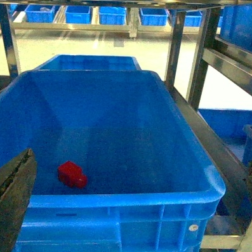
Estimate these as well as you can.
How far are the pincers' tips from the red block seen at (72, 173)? About 401 millimetres from the red block seen at (72, 173).
